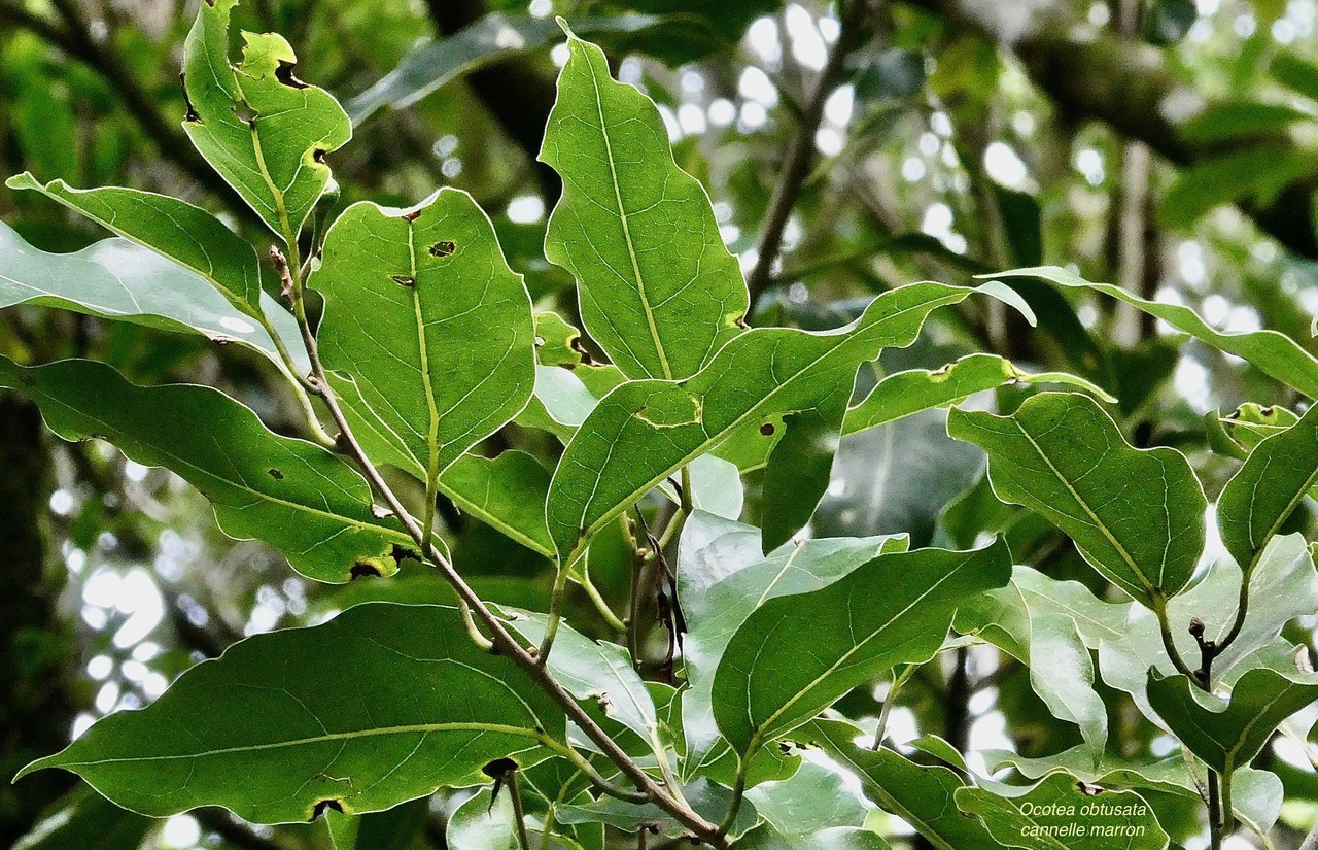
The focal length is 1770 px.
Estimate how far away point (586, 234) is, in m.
0.43
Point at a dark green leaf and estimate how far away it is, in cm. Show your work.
Position in the image: (320, 721)
Edges: (24, 769), (538, 689)
Size in pixels = sqrt((538 - 24)^2 + (769 - 689)^2) = 520 px
Physical size ≈ 12.0 cm
Depth = focal length * physical size / size in pixels = 1770 * 12.0 / 520 = 40.8 cm
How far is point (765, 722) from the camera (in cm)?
41.1
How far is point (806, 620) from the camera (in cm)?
40.2
